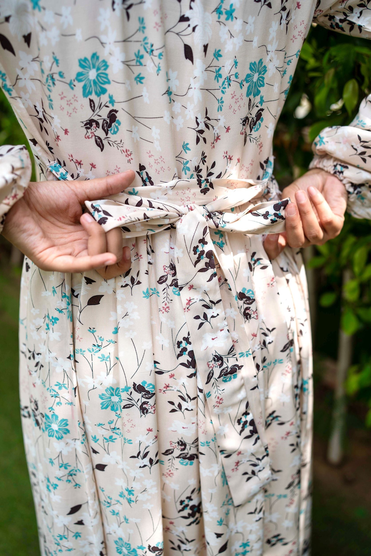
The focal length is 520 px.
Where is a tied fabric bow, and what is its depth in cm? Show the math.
Location: (210, 307)
Opposite edges: (180, 180), (256, 491)
Size in pixels = sqrt((256 - 180)^2 + (491 - 180)^2) = 320 px
True size: about 38.0 cm
Depth = focal length * true size / size in pixels = 520 * 38.0 / 320 = 61.8 cm
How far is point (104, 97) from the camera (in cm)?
54.0
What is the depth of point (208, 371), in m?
0.607
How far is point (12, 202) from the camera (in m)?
0.532
